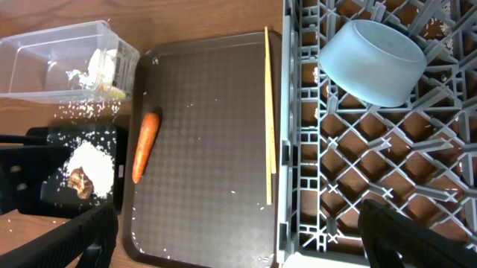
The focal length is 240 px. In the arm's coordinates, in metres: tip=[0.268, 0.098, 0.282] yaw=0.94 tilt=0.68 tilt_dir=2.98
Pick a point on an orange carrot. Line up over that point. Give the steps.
Orange carrot: at (150, 126)
Going straight down, the gripper lands at: (301, 186)
Error right in the picture ≈ -0.266 m
Error up in the picture ≈ 0.101 m
Picture right, in the arm's axes = (cos(yaw), sin(yaw)) = (cos(0.94), sin(0.94)) = (0.590, 0.808)
Picture up, in the arm's axes = (-sin(yaw), cos(yaw)) = (-0.808, 0.590)
Move = error right · picture right + error up · picture up = -0.266 · (0.590, 0.808) + 0.101 · (-0.808, 0.590) = (-0.239, -0.155) m
Target = tip + move = (0.268, 0.098) + (-0.239, -0.155) = (0.029, -0.057) m
Length of the move = √((-0.239)² + (-0.155)²) = 0.285 m
Lined up already (within 0.02 m)? 0.285 ≥ 0.02, so no
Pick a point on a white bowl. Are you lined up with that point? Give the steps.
White bowl: at (371, 59)
Going straight down, the gripper lands at: (301, 186)
Error right in the picture ≈ 0.083 m
Error up in the picture ≈ 0.134 m
Picture right, in the arm's axes = (cos(yaw), sin(yaw)) = (cos(0.94), sin(0.94)) = (0.590, 0.808)
Picture up, in the arm's axes = (-sin(yaw), cos(yaw)) = (-0.808, 0.590)
Move = error right · picture right + error up · picture up = 0.083 · (0.590, 0.808) + 0.134 · (-0.808, 0.590) = (-0.059, 0.146) m
Target = tip + move = (0.268, 0.098) + (-0.059, 0.146) = (0.209, 0.244) m
Length of the move = √((-0.059)² + 0.146²) = 0.157 m
Lined up (within 0.02 m)? 0.157 ≥ 0.02, so no
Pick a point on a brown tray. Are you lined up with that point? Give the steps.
Brown tray: at (199, 218)
Going straight down, the gripper lands at: (301, 186)
Error right in the picture ≈ -0.173 m
Error up in the picture ≈ -0.058 m
Picture right, in the arm's axes = (cos(yaw), sin(yaw)) = (cos(0.94), sin(0.94)) = (0.590, 0.808)
Picture up, in the arm's axes = (-sin(yaw), cos(yaw)) = (-0.808, 0.590)
Move = error right · picture right + error up · picture up = -0.173 · (0.590, 0.808) + (-0.058) · (-0.808, 0.590) = (-0.055, -0.174) m
Target = tip + move = (0.268, 0.098) + (-0.055, -0.174) = (0.213, -0.076) m
Length of the move = √((-0.055)² + (-0.174)²) = 0.182 m
Lined up (within 0.02 m)? 0.182 ≥ 0.02, so no
